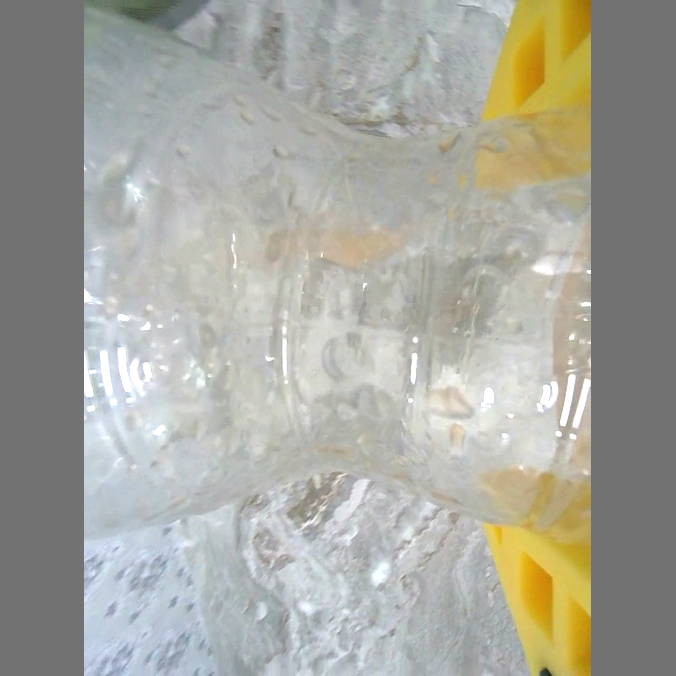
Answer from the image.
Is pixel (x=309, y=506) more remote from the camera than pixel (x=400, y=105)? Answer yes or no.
Yes

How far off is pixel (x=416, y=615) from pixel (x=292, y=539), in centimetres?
Roughly 12.5 cm in a straight line.

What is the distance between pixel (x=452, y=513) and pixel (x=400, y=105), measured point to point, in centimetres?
27.7 cm or so.

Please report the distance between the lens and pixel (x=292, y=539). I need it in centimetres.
It's roughly 38.7 cm from the lens.

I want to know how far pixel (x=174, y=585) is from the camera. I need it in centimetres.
Depth: 49.5 cm.

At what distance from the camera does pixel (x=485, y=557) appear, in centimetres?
I'd say 29.9 cm.

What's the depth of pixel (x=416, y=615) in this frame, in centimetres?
It's about 34.6 cm away.

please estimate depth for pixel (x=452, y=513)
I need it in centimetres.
The depth is 30.2 cm.

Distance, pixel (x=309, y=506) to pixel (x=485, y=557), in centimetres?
They're about 14.9 cm apart.

